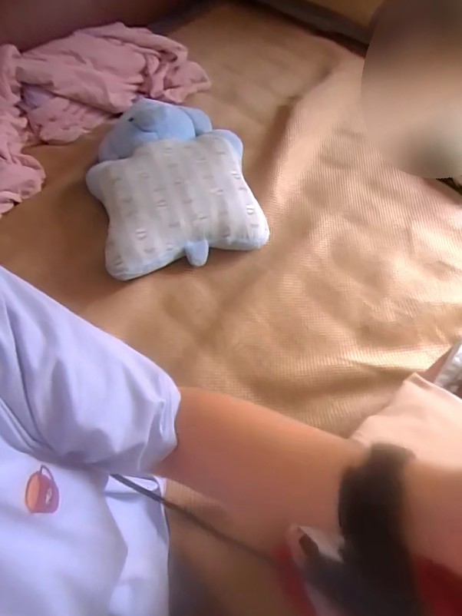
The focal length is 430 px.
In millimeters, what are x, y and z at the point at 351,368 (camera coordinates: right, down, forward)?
(233, 116, 837)

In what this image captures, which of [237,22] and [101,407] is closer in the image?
[101,407]

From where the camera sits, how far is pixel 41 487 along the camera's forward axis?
0.245 metres

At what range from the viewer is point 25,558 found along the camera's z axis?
0.229 m

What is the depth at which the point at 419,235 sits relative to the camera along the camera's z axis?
3.345 ft

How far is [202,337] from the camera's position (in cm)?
90.4

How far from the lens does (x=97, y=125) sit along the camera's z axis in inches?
46.32

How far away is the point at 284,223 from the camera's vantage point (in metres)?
1.027

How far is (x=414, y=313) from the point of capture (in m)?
0.896

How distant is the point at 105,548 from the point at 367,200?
1.028m

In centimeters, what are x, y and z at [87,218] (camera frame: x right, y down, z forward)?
(-36.9, -22.9, 111.4)

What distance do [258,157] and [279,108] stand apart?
0.560ft

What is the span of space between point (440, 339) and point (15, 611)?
83.5 cm

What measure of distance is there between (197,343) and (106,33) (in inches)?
35.47

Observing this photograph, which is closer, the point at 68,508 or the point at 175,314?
the point at 68,508

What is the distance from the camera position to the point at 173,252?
3.031 ft

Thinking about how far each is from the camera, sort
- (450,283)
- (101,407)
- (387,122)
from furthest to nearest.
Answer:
(387,122) → (450,283) → (101,407)

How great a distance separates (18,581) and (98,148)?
1.080 m

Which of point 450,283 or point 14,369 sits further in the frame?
point 450,283

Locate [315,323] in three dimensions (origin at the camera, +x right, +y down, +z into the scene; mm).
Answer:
(178, 33, 919)

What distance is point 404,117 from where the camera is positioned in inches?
49.26

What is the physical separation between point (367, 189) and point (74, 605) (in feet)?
3.548

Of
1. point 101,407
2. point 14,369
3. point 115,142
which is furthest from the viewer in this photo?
point 115,142
